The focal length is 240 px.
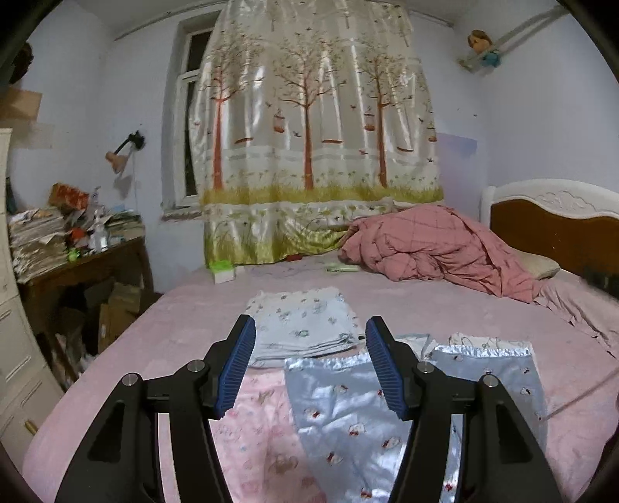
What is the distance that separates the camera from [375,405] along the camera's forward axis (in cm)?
36.9

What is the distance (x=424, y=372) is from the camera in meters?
0.071

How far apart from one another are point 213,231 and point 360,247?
74.8 cm

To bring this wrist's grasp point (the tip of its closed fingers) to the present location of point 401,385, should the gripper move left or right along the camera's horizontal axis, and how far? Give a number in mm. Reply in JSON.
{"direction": "right", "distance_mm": 32}

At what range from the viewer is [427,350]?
525 millimetres

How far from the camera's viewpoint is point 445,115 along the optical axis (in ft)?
4.000

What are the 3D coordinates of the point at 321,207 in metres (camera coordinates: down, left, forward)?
(-0.277, -0.072, 1.273)

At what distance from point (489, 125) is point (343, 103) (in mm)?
1188

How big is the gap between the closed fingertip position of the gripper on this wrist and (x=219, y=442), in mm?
355

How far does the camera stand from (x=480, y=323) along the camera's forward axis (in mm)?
592

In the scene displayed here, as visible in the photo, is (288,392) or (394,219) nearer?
(288,392)

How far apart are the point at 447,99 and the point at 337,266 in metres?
1.448

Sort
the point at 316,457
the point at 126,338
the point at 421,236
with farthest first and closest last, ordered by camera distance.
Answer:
the point at 421,236 → the point at 126,338 → the point at 316,457

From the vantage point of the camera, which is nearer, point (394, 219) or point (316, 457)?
point (316, 457)

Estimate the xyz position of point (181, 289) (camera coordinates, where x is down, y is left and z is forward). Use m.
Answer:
(0.141, 0.579, 0.974)

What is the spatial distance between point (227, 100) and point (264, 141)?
13.34 inches

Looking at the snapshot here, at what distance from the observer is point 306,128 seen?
3.977 feet

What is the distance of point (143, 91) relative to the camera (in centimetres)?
101.8

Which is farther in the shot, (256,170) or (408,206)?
(408,206)

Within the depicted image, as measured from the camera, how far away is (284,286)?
0.998 m

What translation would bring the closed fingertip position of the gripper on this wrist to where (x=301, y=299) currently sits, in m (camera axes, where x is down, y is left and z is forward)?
(0.102, 0.020, 0.650)

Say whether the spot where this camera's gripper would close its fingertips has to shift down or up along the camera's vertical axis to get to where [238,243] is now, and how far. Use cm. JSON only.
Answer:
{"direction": "up", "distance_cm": 11.2}

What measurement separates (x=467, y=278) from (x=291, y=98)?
1325mm

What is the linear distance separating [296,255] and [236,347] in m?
1.242

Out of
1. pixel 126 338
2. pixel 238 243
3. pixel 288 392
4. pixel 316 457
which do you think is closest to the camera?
pixel 316 457

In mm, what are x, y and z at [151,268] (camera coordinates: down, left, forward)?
(68, 1042, 1335)

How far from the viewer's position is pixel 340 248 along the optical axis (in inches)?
50.95
